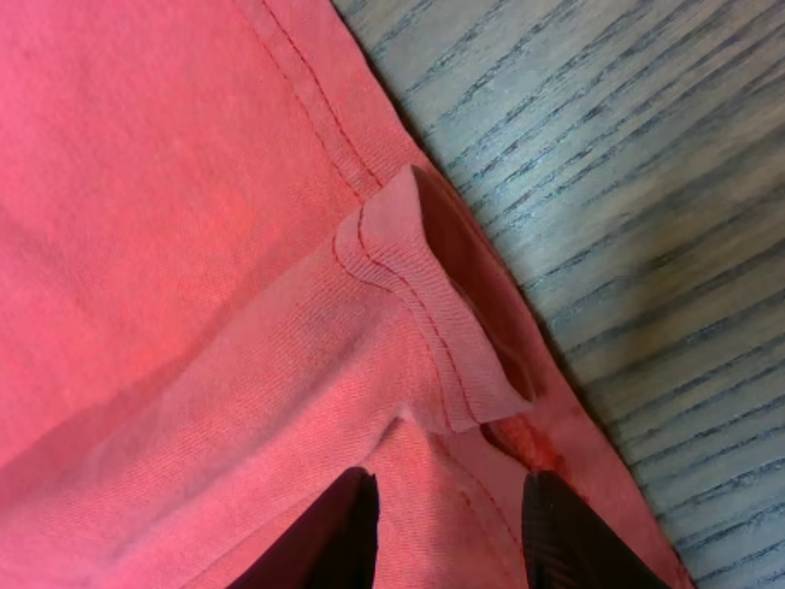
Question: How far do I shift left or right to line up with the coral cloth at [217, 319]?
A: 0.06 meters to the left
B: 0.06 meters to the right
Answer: A

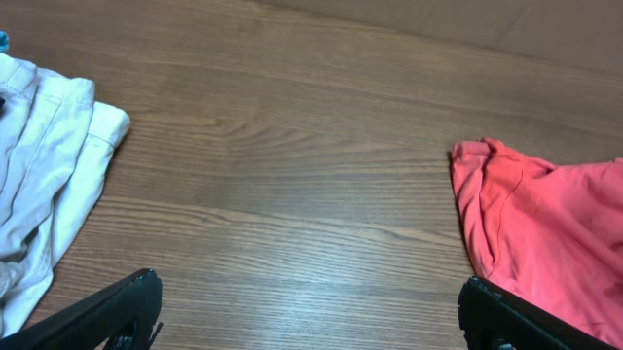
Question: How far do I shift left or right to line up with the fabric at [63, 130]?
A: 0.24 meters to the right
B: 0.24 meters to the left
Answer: B

